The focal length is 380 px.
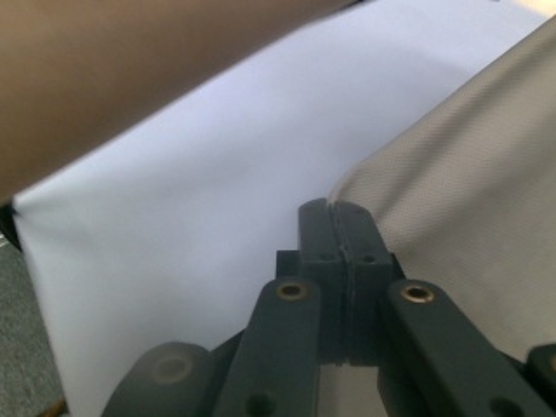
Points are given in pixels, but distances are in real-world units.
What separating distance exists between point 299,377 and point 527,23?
46.2 centimetres

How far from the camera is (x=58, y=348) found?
0.213 meters

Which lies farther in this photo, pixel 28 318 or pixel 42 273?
pixel 28 318

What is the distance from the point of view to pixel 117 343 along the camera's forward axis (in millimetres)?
211

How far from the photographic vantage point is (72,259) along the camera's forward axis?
0.813 feet

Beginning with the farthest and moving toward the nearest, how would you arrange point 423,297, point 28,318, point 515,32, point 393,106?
1. point 28,318
2. point 515,32
3. point 393,106
4. point 423,297

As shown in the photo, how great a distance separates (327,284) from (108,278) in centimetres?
19.7

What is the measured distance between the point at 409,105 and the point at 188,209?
19.7cm

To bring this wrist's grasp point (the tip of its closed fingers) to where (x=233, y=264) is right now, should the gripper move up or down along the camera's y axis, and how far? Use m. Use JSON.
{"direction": "down", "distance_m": 0.028}

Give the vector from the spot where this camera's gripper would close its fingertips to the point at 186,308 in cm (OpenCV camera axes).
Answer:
(-6.7, 5.1, 10.8)

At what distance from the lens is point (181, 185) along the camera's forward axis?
27.7 centimetres

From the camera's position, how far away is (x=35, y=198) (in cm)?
28.2

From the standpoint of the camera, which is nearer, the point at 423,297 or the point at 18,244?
the point at 423,297

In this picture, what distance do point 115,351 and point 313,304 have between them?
0.180m

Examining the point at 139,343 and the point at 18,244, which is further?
the point at 18,244

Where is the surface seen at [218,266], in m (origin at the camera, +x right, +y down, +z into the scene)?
(-0.036, 0.036, 0.234)

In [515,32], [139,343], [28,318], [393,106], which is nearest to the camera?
[139,343]

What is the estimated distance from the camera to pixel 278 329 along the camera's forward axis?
0.061 m

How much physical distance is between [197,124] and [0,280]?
113.8 centimetres

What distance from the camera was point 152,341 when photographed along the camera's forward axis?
21.0 centimetres

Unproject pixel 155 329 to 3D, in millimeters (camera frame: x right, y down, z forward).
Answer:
(-68, 68, 214)

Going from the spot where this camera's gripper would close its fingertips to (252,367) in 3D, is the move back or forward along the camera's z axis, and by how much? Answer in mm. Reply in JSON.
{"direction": "back", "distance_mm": 59}

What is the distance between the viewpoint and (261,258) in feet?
0.771

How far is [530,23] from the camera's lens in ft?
1.221

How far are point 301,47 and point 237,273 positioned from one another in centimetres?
25.0

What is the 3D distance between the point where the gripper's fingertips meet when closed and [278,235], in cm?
13.3

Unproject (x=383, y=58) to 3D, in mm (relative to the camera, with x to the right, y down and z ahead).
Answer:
(100, -143, 354)
